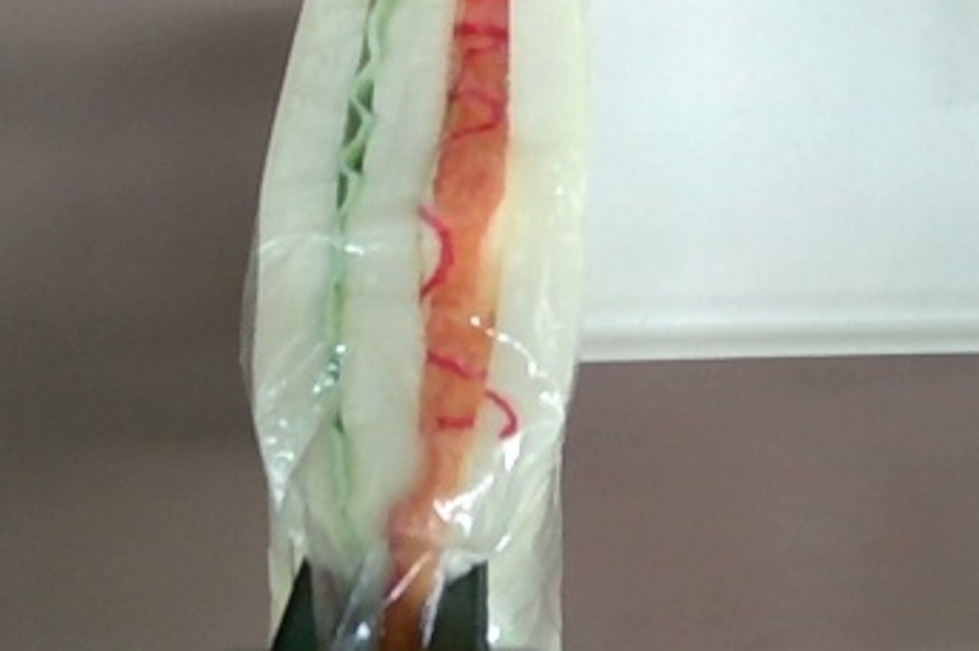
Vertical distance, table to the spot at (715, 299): 0 mm.
